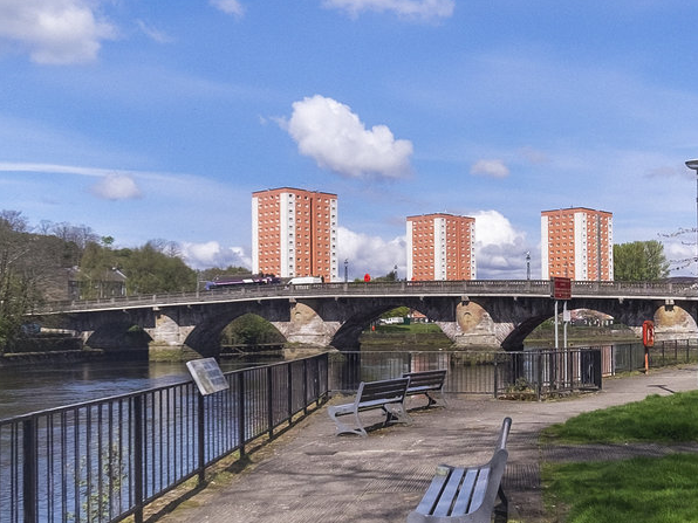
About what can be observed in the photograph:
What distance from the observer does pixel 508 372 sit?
20397 millimetres

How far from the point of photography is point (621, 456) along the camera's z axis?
1119cm

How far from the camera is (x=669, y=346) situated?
178 feet

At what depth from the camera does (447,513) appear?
6.62 metres

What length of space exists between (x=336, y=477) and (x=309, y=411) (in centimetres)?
597

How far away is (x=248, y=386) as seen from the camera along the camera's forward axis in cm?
1268

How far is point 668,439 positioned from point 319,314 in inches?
2407

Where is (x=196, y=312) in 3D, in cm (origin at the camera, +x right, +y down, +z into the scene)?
(-1144, 376, 7723)

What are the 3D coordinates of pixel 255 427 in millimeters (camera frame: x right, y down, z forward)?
(-1197, 2065, 13267)

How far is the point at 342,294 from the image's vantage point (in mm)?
71447

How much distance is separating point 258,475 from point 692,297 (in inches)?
1820

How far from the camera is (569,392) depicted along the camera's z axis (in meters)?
20.5

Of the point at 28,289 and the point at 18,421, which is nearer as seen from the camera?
the point at 18,421

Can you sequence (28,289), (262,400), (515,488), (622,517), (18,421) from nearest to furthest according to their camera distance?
(18,421)
(622,517)
(515,488)
(262,400)
(28,289)

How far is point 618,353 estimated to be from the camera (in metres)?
30.0

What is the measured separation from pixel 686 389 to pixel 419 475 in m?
13.4

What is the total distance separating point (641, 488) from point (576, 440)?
3650mm

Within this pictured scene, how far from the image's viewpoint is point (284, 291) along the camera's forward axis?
74.8 m

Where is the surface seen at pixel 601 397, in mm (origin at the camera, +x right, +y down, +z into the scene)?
(4528, 2422, 19841)

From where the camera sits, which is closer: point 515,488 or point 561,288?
point 515,488

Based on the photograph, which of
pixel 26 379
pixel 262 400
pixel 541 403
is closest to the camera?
pixel 262 400

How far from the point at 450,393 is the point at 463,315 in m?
46.5

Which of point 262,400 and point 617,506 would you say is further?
point 262,400
